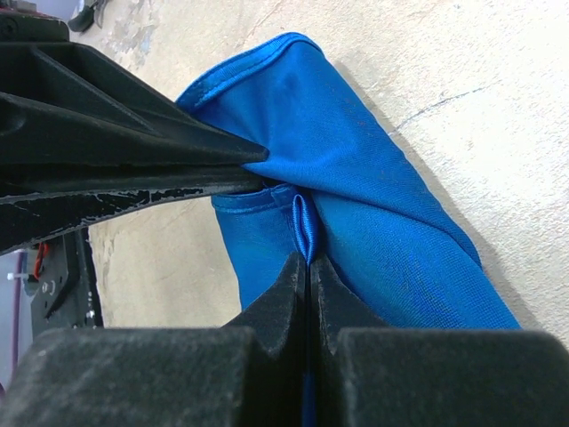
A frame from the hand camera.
At what distance from the camera does pixel (464, 105) appear?
=> 123mm
What's the depth of pixel (235, 45) in this frame?
=> 224mm
What's the distance to pixel (488, 312) from the camera position?
=> 100mm
I'd like to know the distance between pixel (518, 227) and pixel (324, 140).
=> 66mm
